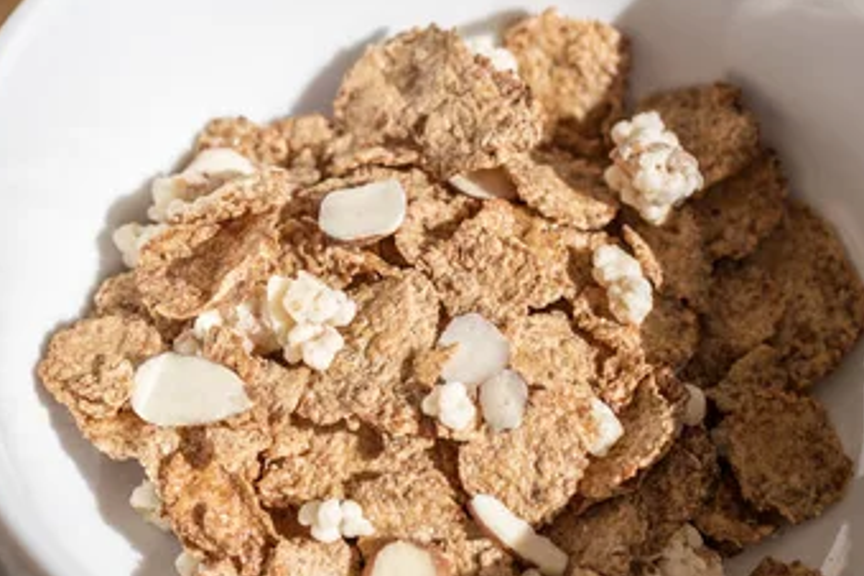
**Quick one: depth of the sliced almond at 187,391 (mm)? Use a full sentence.**
The sliced almond at 187,391 has a depth from the camera of 289 mm.

**What distance is there between the sliced almond at 187,391 and the cereal flake at 437,103 (mm)? Use a full sentence.**
In the real scene, the sliced almond at 187,391 and the cereal flake at 437,103 are separated by 51 mm, point to point.

**What's the as-the-crow-flies distance from the surface at 702,561 to the breakfast cereal at 475,370 (mm)? Use a full sentence.**
Measured in 3D, the distance from the surface at 702,561 to the breakfast cereal at 475,370 is 36 mm.

**If you measured straight from the surface at 544,212 to the surface at 31,95 with a ruler, what would you get (mm)? Use a full sentence.**
In the real scene, the surface at 544,212 and the surface at 31,95 are separated by 65 mm, point to point.

**What's the camera's distance to the breakfast cereal (mm)? Use a full sentence.**
The z-distance from the camera to the breakfast cereal is 293 mm.

**Work out how far the cereal flake at 437,103 is from the camera's viewpoint. [mm] Use a full sentence.**
Seen from the camera, the cereal flake at 437,103 lies at a depth of 310 mm.

